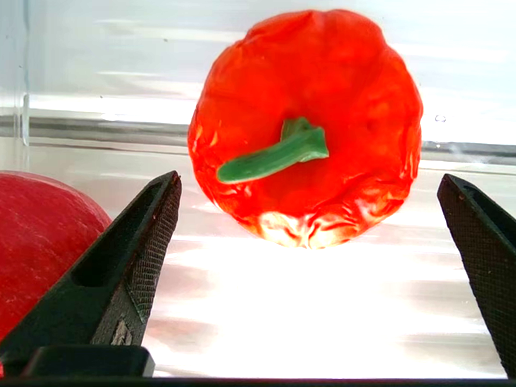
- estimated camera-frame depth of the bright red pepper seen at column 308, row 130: 3.7 inches
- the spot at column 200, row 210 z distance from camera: 7.0 inches
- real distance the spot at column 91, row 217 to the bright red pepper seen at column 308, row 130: 2.9 inches
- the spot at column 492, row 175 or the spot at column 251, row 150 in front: the spot at column 251, row 150
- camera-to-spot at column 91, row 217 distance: 4.5 inches
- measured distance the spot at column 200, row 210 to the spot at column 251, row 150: 3.4 inches
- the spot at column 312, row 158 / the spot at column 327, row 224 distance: 0.8 inches
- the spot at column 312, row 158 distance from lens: 3.9 inches
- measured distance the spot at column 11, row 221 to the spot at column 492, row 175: 7.6 inches
